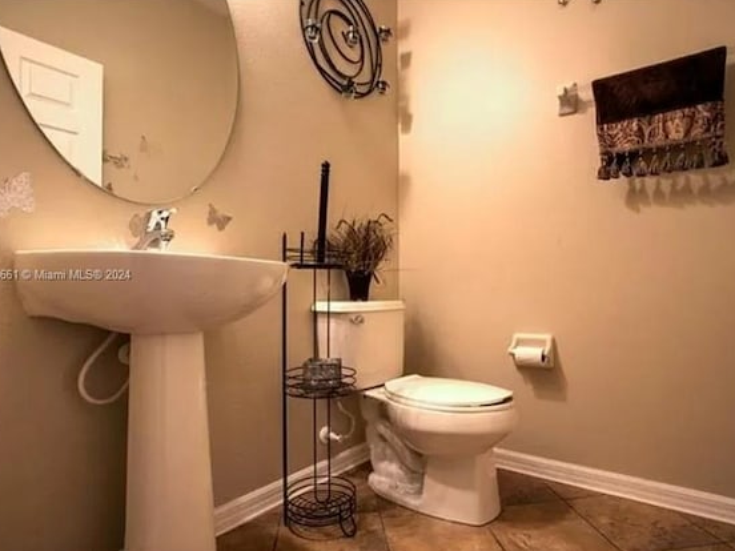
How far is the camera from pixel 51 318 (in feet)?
3.64

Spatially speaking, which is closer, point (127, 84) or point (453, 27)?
point (127, 84)

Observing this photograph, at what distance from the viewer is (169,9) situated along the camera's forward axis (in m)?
1.38

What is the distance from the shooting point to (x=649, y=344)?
1586 mm

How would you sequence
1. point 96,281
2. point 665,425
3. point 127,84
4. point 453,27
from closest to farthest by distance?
point 96,281
point 127,84
point 665,425
point 453,27

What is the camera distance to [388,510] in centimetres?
157

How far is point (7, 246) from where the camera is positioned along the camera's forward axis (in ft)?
3.46

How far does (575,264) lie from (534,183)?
35 centimetres

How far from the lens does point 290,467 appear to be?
1.68 meters

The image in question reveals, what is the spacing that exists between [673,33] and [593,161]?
0.46 metres

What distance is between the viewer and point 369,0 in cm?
210

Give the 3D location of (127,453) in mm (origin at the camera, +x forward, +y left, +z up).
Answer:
(1190, 586, -434)

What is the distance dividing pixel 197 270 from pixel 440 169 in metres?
1.36

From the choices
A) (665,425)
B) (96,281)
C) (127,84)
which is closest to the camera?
(96,281)

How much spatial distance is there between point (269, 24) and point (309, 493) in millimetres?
1627

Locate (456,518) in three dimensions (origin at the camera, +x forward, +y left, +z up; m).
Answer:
(1.47, -0.27, -0.75)

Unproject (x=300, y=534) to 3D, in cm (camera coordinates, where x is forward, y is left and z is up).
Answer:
(142, 20, -77)

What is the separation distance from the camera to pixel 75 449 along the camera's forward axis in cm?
115

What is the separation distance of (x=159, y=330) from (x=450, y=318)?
127cm

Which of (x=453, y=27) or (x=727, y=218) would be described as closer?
(x=727, y=218)

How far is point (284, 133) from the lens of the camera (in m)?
1.68

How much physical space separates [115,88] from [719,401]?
197 centimetres
